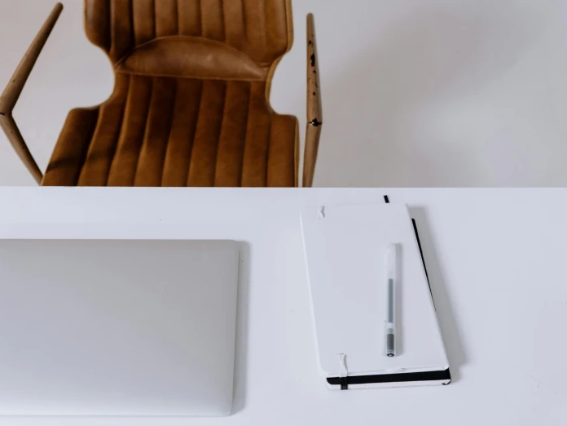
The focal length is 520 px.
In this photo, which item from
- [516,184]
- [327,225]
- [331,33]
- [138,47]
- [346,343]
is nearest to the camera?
[346,343]

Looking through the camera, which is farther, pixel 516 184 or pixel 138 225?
pixel 516 184

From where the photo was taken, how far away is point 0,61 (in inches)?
76.2

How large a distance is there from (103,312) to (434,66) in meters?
1.68

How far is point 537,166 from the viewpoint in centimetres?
173

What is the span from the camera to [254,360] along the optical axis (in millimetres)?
677

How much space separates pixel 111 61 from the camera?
132 cm

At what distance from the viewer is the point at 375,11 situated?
2141 mm

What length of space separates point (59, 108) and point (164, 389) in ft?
4.87

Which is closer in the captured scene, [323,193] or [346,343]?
[346,343]

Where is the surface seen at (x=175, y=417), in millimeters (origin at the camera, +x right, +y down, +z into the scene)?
(-131, 247, 624)

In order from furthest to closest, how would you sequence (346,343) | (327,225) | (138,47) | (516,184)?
(516,184)
(138,47)
(327,225)
(346,343)

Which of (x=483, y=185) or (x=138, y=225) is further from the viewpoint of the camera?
(x=483, y=185)

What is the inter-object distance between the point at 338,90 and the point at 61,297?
1.43 metres

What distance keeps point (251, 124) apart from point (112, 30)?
16.1 inches

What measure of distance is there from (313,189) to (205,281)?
24cm

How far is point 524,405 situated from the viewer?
0.65 metres

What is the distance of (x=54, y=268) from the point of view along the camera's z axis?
2.39ft

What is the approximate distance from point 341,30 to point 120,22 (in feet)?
3.50

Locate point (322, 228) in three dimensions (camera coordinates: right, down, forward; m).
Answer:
(0.06, 0.02, 0.78)

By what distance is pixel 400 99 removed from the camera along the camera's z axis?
1.89 metres

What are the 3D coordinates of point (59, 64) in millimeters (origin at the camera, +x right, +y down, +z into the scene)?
(-842, -557, 1932)

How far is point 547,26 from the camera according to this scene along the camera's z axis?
2.06m
